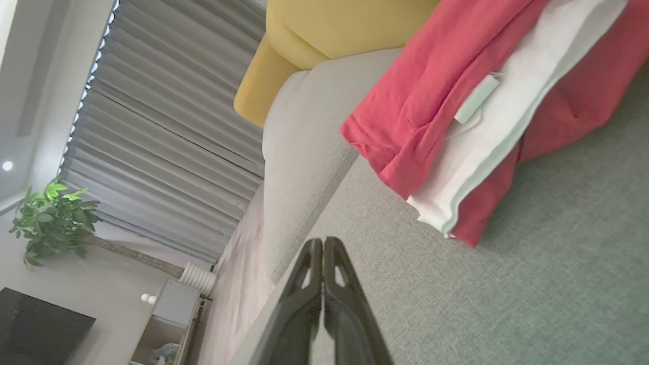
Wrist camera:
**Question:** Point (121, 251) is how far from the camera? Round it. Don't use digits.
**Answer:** One hundred twenty-two inches

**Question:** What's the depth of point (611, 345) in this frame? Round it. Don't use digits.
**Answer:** Four inches

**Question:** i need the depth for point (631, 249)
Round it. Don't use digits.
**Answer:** Four inches

